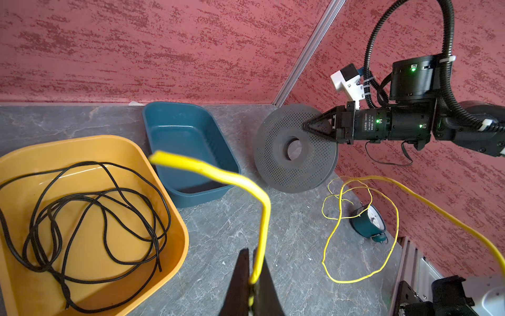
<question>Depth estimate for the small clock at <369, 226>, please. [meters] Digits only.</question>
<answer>0.512</answer>
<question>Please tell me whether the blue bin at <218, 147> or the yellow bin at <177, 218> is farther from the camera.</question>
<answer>blue bin</answer>
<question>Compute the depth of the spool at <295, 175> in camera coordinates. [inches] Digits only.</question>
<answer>15.8</answer>
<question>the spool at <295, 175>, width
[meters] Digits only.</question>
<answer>0.158</answer>
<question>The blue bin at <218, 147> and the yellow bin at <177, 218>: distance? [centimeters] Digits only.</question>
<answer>21.2</answer>
